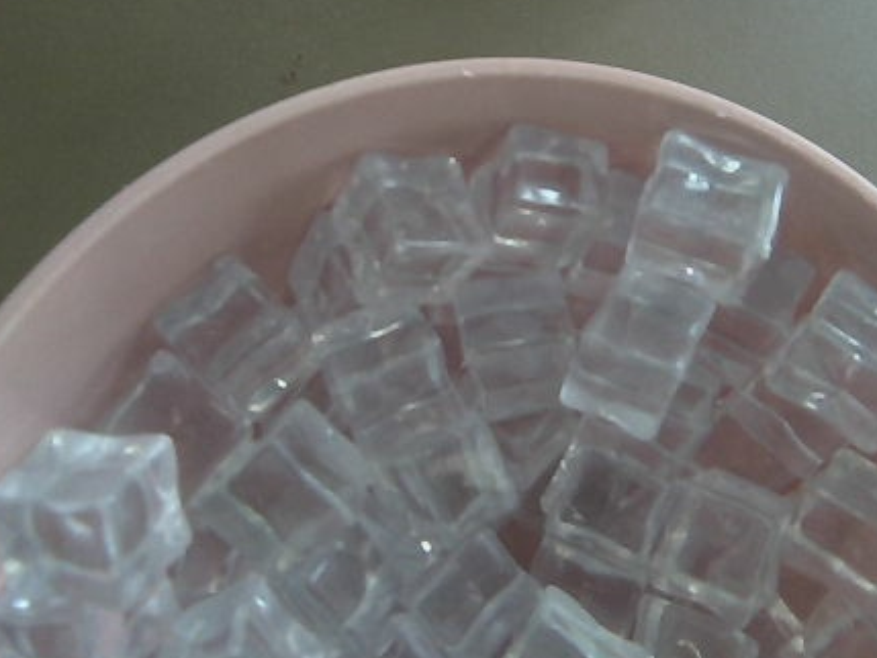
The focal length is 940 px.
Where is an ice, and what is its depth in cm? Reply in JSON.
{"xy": [708, 209], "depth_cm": 17.6}
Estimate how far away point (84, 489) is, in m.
0.155
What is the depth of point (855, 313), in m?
0.175
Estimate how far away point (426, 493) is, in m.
0.188
